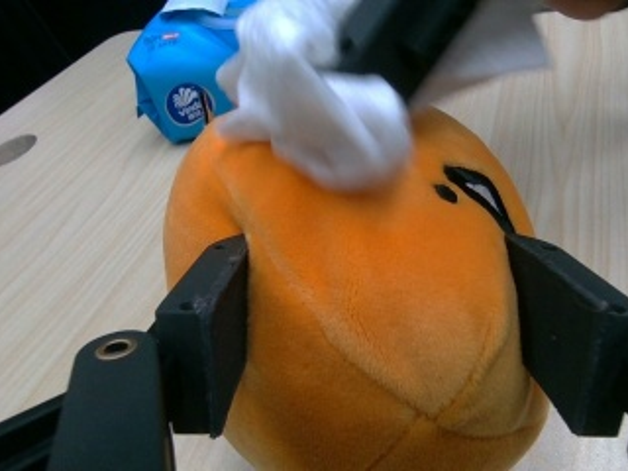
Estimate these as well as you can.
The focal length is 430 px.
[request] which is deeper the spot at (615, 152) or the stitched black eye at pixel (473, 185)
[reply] The spot at (615, 152), I'd say.
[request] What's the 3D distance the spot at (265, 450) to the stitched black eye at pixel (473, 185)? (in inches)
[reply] Estimated: 2.7 inches.
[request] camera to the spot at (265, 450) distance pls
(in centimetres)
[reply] Maybe 8.5 centimetres.
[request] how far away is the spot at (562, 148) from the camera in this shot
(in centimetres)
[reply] 23.0 centimetres, roughly.
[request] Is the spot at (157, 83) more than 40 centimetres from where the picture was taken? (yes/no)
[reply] No.
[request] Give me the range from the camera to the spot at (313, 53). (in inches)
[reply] Estimated at 2.8 inches.
